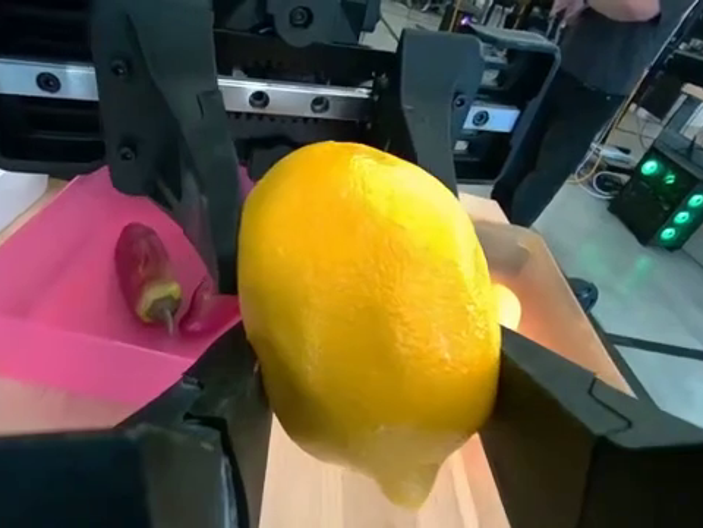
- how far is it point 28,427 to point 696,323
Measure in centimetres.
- about 294.2cm
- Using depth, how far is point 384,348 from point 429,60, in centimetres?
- about 9.7cm
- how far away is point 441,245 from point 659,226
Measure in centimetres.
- about 359.4cm
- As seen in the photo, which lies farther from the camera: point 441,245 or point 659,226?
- point 659,226
